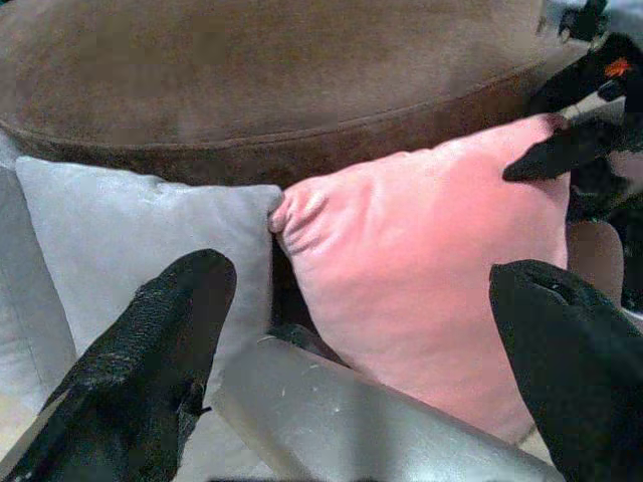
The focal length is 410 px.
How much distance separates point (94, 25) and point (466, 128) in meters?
0.339

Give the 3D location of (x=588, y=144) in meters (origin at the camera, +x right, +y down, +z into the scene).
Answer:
(0.183, -0.069, 0.283)

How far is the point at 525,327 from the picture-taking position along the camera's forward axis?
0.283 feet

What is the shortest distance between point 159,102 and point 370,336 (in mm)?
263

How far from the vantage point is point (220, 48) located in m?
0.316

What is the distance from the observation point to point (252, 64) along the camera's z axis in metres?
0.319

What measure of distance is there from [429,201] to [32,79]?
0.360 metres

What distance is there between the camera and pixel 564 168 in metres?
0.304

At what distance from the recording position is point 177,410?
0.068 metres

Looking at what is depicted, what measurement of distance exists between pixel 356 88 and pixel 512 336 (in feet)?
0.904

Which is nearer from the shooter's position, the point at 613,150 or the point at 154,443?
the point at 154,443

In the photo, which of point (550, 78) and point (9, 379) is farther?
point (9, 379)

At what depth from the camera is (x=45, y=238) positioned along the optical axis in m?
0.352

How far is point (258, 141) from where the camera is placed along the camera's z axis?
33.3 centimetres

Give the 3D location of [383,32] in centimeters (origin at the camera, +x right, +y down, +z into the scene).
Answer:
(4.6, -16.8, 32.5)

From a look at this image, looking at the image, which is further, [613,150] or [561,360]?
[613,150]

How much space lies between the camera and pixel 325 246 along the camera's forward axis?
1.088 feet
